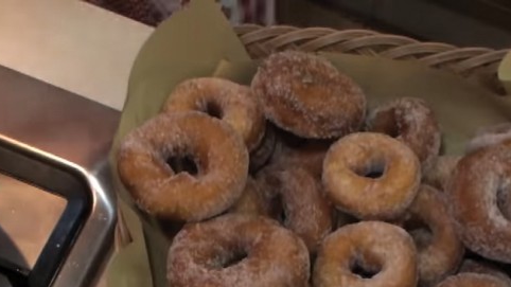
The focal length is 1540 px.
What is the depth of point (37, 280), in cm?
97.4
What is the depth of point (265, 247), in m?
0.980
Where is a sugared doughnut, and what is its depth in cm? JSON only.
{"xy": [236, 269], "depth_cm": 96.9}
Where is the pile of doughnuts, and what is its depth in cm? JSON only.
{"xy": [375, 233], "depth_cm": 100.4}
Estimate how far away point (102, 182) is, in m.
1.031
